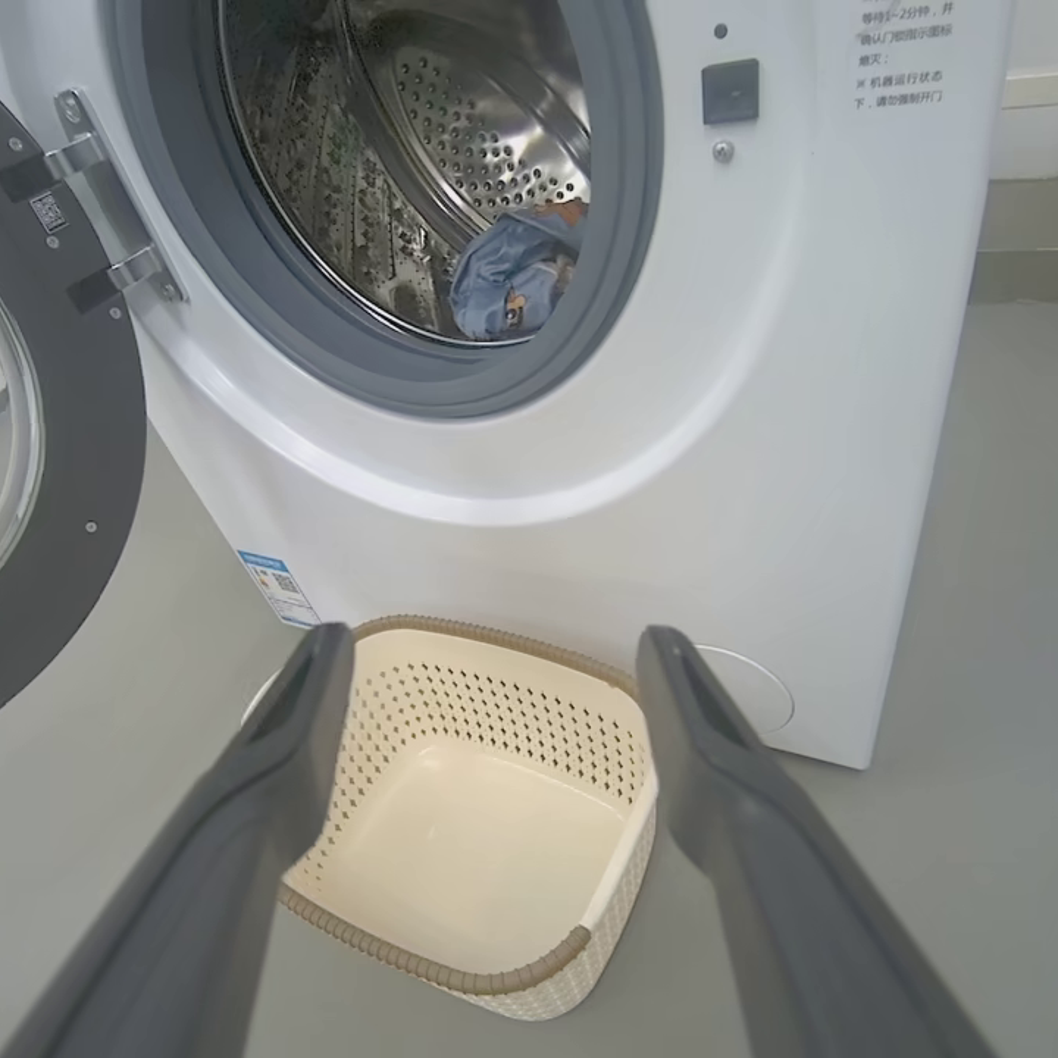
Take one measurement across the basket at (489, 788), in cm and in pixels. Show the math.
Physical span ~ 22.1 cm
Endpoints: (432, 983), (533, 640)
Apparent span = sqrt((533 - 432)**2 + (983 - 640)**2) = 358 px
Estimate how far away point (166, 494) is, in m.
1.060
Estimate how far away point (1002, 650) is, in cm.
54.0
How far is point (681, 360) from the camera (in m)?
0.368
